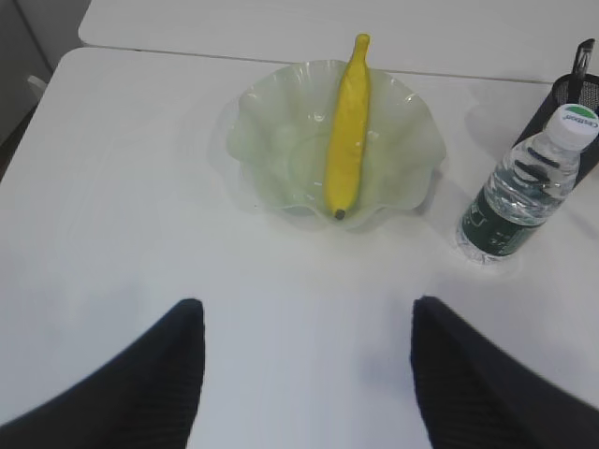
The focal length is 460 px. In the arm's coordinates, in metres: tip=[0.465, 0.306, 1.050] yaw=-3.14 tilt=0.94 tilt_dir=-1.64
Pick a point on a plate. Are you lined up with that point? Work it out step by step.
Plate: pixel (270, 140)
Going straight down, the gripper lands at: (268, 445)
Gap right in the picture ~ -0.014 m
Gap up in the picture ~ 0.295 m
Picture right, in the arm's axes = (cos(yaw), sin(yaw)) = (cos(-3.14), sin(-3.14)) = (-1.000, -0.002)
Picture up, in the arm's axes = (-sin(yaw), cos(yaw)) = (0.002, -1.000)
Move = gap right * picture right + gap up * picture up = -0.014 * (-1.000, -0.002) + 0.295 * (0.002, -1.000) = (0.015, -0.295) m
Goal = tip + move = (0.465, 0.306) + (0.015, -0.295) = (0.480, 0.011) m
Distance to move = sqrt(0.015**2 + (-0.295)**2) = 0.295 m
Lined up (within 0.02 m)? 0.295 >= 0.02, so no
